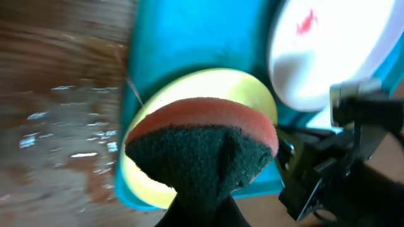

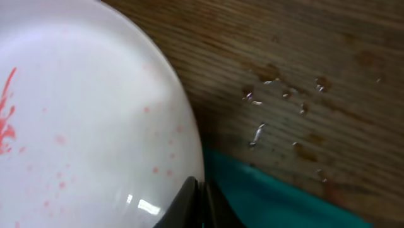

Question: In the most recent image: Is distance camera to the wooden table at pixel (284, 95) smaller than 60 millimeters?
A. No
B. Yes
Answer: A

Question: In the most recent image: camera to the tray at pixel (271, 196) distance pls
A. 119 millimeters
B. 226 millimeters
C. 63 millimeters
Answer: A

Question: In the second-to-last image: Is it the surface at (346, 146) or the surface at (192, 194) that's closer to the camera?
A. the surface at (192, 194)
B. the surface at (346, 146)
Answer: A

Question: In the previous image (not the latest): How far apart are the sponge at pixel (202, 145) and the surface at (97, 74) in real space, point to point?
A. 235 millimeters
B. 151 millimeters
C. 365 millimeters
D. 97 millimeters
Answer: B

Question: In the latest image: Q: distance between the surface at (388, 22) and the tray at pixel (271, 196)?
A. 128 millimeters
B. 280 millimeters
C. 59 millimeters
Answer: A

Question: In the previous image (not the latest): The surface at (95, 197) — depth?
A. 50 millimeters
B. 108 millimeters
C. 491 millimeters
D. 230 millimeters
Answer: D

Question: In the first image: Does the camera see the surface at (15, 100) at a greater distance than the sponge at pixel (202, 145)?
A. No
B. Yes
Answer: B

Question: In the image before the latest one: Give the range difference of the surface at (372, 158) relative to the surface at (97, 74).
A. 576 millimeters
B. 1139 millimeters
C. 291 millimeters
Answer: C

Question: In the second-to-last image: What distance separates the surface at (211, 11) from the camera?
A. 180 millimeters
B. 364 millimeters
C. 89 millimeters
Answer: A

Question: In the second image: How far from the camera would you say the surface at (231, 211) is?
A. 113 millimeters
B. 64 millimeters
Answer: B

